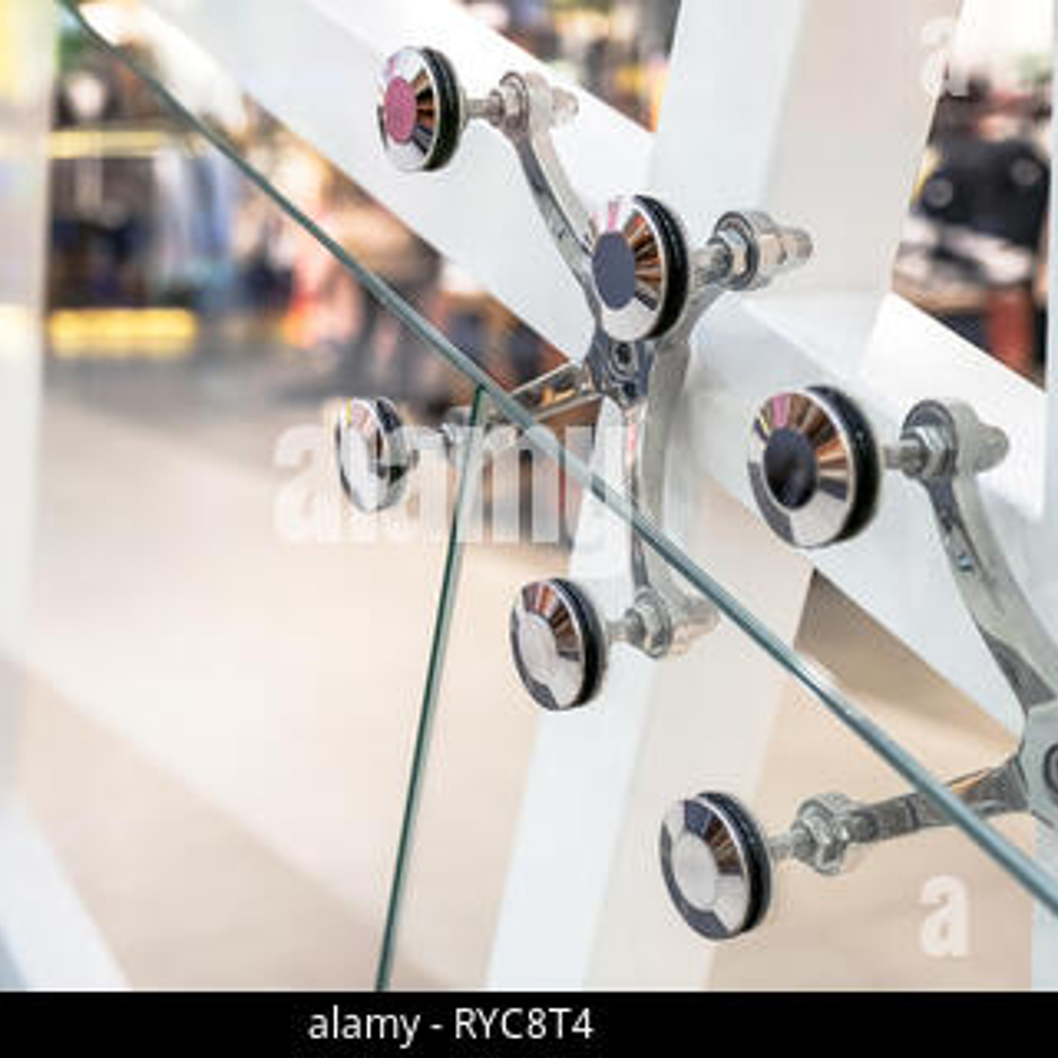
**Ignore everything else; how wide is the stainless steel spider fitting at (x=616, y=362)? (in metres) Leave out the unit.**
0.244

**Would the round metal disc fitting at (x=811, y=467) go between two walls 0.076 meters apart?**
Yes.

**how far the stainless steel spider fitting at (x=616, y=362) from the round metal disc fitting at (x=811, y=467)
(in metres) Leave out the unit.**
0.138

